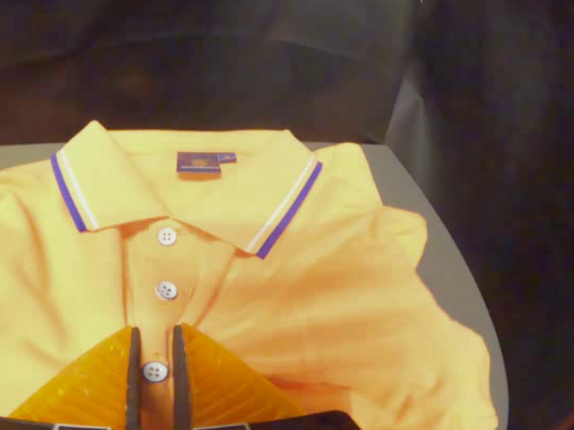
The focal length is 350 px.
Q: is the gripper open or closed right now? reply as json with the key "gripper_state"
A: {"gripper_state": "open"}
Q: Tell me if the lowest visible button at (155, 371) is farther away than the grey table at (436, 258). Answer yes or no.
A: No.
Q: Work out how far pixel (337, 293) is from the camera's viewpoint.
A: Around 145 mm.
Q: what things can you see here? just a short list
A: a polo shirt, a grey table, dark material behind it, and orange gripper fingers
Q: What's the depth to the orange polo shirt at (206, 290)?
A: Around 141 mm.
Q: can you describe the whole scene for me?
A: a light yellow-orange shirt with a striped collar and pale buttons is laid out on a grey surface. two orange gripper fingers reach in from the bottom, on either side of a button. the background is dark, with black material behind the table.
